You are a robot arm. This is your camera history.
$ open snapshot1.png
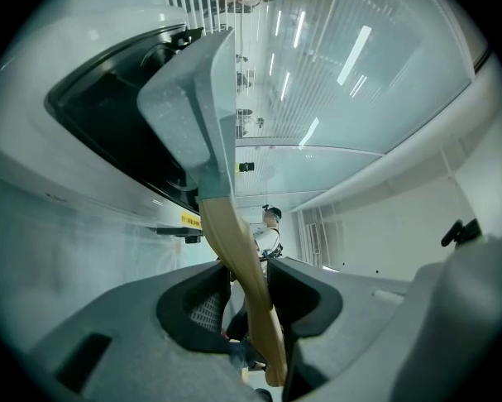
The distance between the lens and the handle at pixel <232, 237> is 3.3 inches.
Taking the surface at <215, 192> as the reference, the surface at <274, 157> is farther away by 32.2 inches.
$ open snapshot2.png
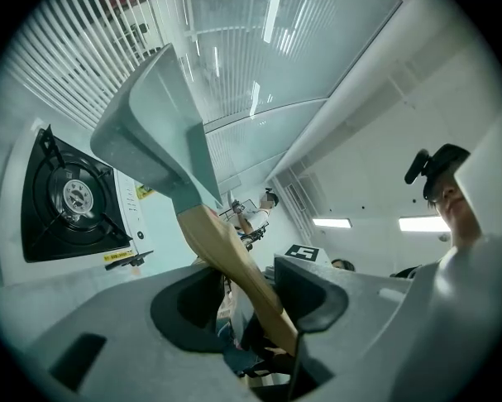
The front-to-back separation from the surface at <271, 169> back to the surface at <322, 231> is 35.2 inches.
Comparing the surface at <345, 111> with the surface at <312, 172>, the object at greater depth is the surface at <312, 172>.
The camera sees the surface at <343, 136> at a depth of 70.2 inches.
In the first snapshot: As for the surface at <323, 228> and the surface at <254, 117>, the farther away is the surface at <323, 228>.
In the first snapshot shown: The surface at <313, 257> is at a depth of 130.9 inches.
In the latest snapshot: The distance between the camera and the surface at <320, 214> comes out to 138.1 inches.
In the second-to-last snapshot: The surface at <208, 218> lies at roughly 3.3 inches from the camera.
